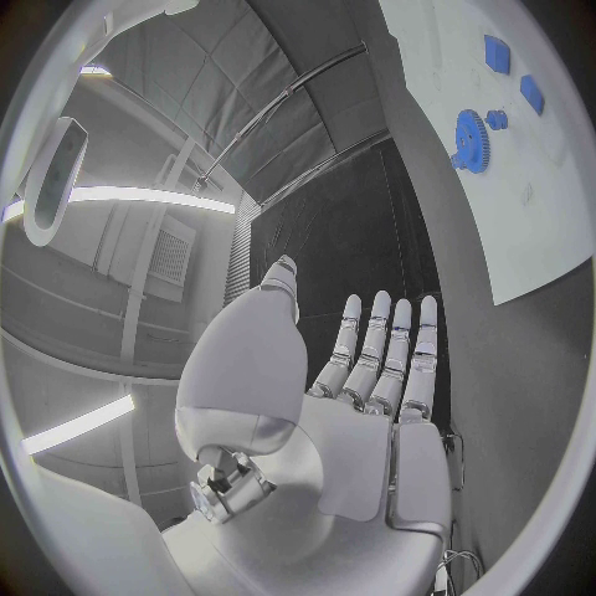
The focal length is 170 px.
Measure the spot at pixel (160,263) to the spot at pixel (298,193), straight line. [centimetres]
about 158.4 centimetres
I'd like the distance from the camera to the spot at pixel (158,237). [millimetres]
about 1449 millimetres
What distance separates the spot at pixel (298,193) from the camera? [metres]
about 1.094 metres
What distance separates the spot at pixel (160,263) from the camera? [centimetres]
about 147.1 centimetres
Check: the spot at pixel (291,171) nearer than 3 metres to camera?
yes
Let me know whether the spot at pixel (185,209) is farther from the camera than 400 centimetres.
no
